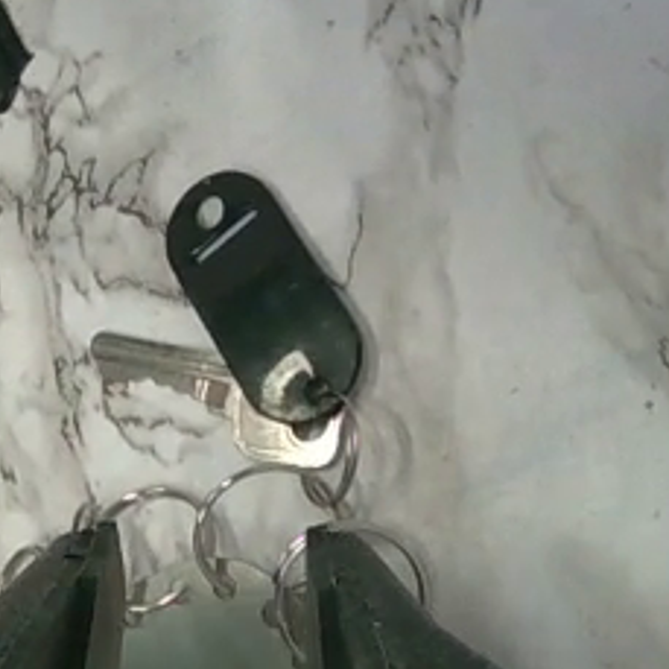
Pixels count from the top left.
Numbering the items starting from the image's left edge, which gets number 1, the black tag located at (281, 325) or the silver key located at (124, 357)?
Answer: the silver key
If I tell a helper to swap the silver key located at (124, 357) with the black tag located at (281, 325), in which direction would they carry the black tag located at (281, 325) across the image, right or left?
Answer: left
